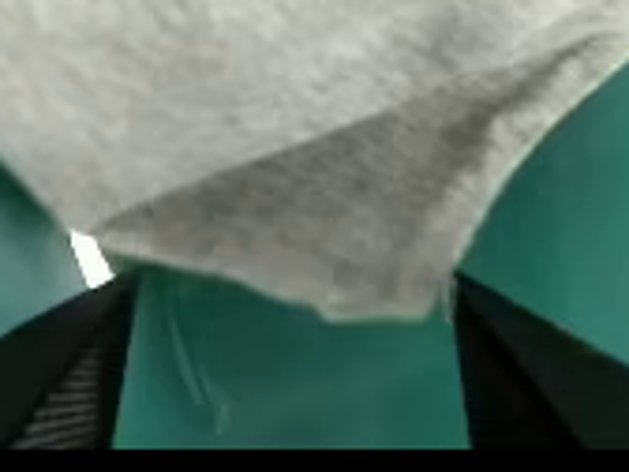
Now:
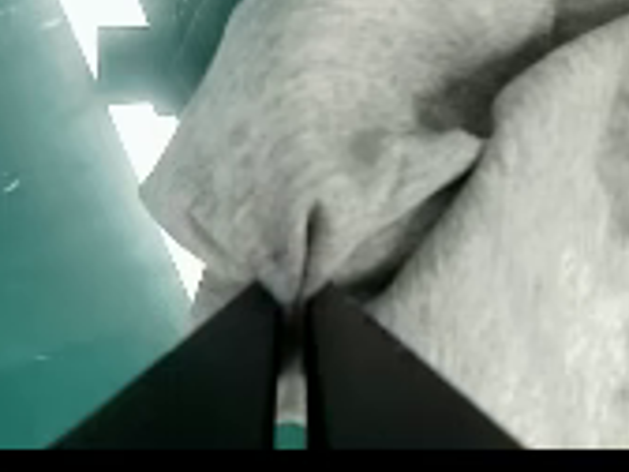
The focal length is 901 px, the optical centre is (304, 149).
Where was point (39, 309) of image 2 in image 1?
out of view
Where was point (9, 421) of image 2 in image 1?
out of view
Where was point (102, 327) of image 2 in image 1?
out of view
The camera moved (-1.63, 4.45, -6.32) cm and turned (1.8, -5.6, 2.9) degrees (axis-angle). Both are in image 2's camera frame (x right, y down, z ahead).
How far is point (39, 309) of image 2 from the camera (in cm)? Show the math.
In image 1: out of view, so can't triangulate
Depth by eye ≈ 28.5 cm
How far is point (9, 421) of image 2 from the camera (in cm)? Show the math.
In image 1: out of view, so can't triangulate
Depth by eye ≈ 29.6 cm
